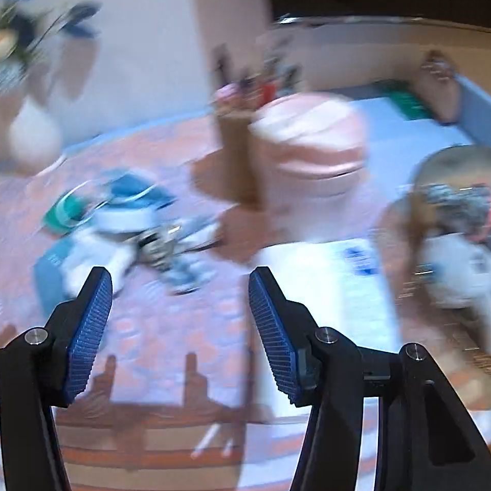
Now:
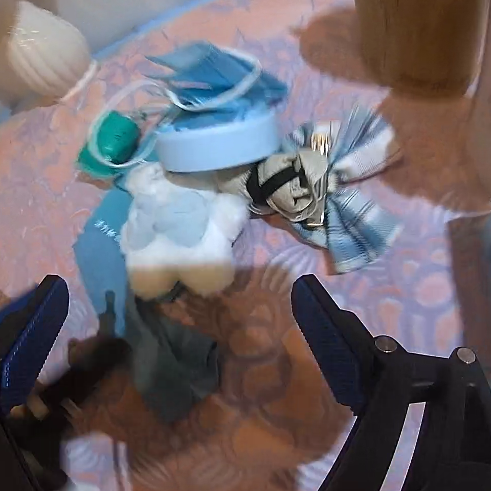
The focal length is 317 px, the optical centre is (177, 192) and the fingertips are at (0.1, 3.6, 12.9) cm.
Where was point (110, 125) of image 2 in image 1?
[68, 202]
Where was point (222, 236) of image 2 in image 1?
[117, 266]
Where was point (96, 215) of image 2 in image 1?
[49, 252]
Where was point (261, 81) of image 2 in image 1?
[156, 192]
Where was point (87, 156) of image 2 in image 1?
[50, 217]
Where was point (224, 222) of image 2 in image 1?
[120, 259]
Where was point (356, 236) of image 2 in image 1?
[187, 275]
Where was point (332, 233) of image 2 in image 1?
[174, 273]
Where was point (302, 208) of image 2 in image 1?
[158, 258]
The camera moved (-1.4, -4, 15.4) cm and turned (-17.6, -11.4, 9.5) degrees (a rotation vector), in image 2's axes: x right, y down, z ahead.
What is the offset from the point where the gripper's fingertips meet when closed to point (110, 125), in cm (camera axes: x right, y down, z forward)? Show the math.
Same point in image 1: (68, 202)
Lens distortion: too large to triangulate
Depth by eye ≈ 23.7 cm
Right of the camera ≈ -5.2 cm
Down from the camera ≈ -5.2 cm
Offset = (right, down, depth) - fingertips = (-5.2, -5.2, 23.7) - (0.1, 3.6, 12.9) = (-5.3, -8.8, 10.8) cm
Between the fingers? no
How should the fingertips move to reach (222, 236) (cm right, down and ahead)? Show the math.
Same point in image 1: (117, 266)
Lens distortion: too large to triangulate
Depth by eye ≈ 15.1 cm
Right of the camera = (x - centre x) · depth / focal length = (222 - 177) · 15.1 / 317 = 2.1 cm
Down from the camera = (y - centre y) · depth / focal length = (236 - 192) · 15.1 / 317 = 2.1 cm
Offset = (right, down, depth) - fingertips = (2.1, 2.1, 15.1) - (0.1, 3.6, 12.9) = (2.0, -1.5, 2.2) cm
Between the fingers? no
